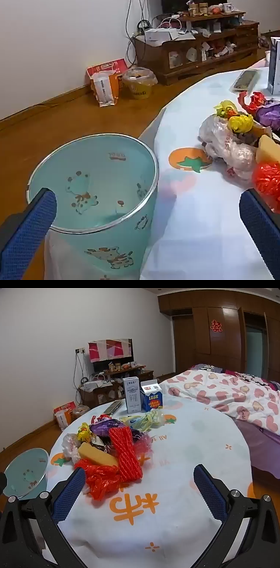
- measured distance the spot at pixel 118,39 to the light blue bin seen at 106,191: 6.1 ft
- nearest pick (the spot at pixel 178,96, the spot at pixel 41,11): the spot at pixel 178,96
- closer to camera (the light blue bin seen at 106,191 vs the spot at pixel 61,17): the light blue bin seen at 106,191
